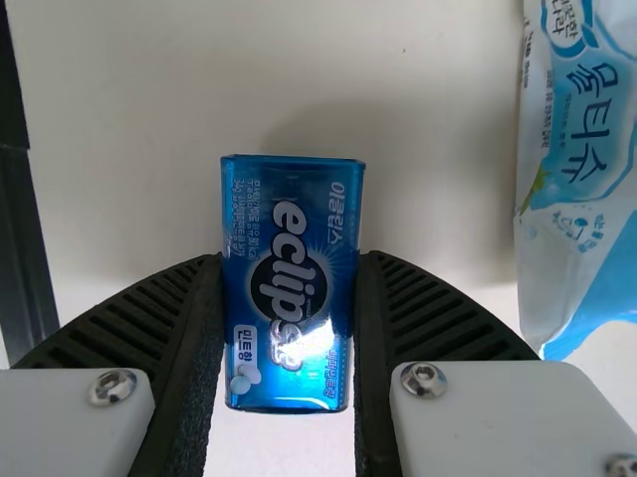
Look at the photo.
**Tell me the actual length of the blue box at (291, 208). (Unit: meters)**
I make the blue box at (291, 208) about 0.072 m.

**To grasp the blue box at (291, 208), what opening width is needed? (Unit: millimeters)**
About 35 mm, judging by the image.

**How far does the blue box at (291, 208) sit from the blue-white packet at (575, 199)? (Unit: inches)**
They're about 3.0 in apart.

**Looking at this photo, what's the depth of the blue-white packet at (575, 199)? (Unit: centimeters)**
Depth: 10.4 cm.

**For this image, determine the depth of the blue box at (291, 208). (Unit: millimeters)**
Approximately 101 mm.

